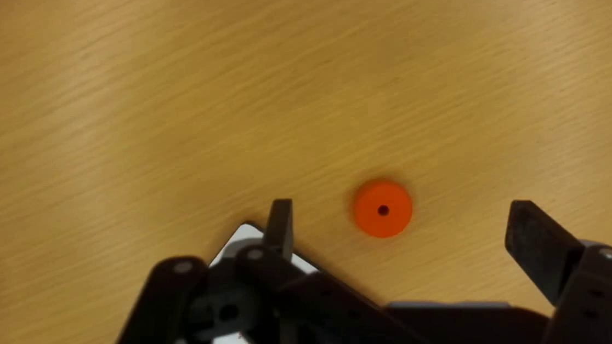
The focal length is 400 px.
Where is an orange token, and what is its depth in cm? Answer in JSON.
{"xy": [383, 200], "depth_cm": 24.7}
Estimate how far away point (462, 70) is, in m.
0.239
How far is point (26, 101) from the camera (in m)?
0.231
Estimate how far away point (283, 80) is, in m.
0.236
